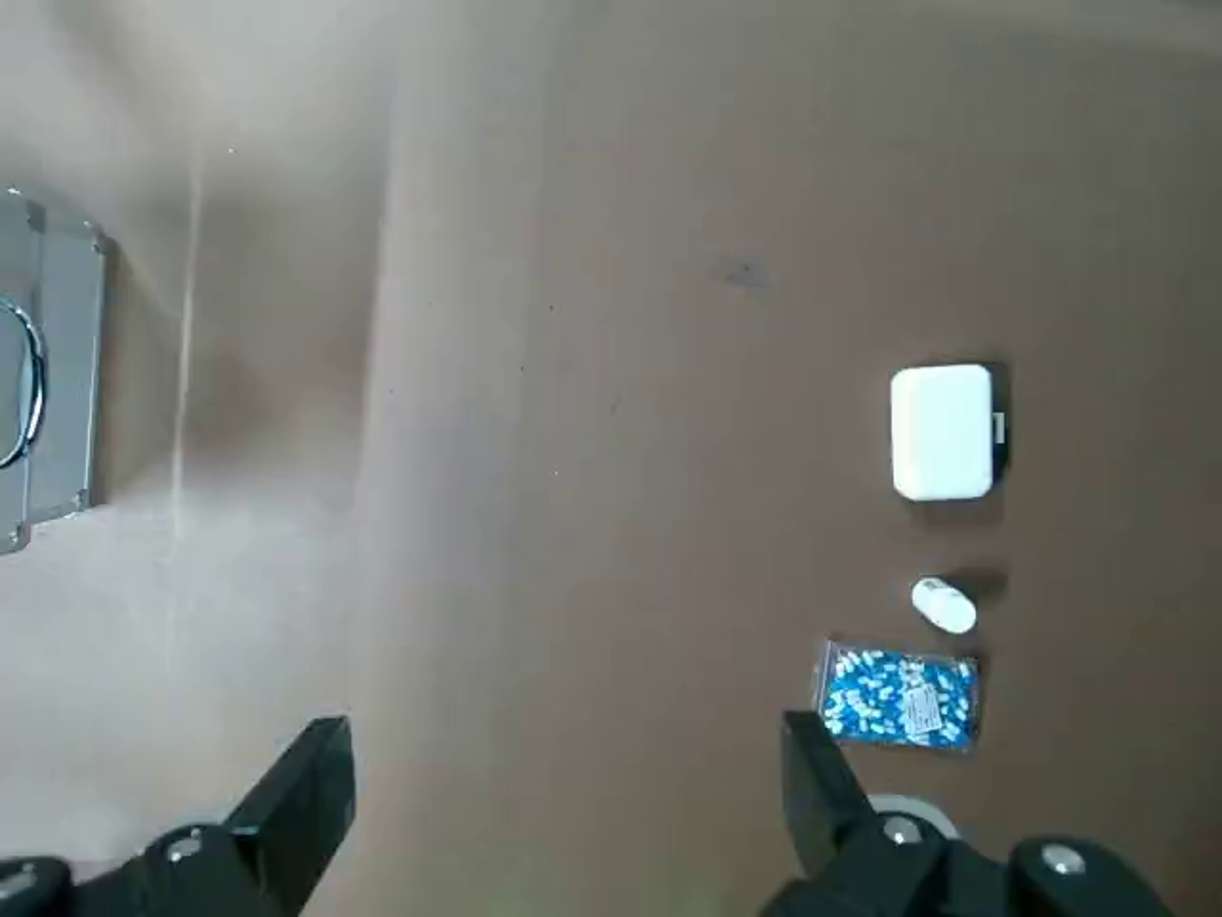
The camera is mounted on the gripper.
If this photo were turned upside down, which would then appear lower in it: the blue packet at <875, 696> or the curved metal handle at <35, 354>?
the curved metal handle
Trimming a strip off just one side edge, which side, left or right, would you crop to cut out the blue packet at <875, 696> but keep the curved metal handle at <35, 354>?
right
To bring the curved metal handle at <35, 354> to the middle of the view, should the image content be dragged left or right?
right
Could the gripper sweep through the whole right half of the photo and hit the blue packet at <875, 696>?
yes
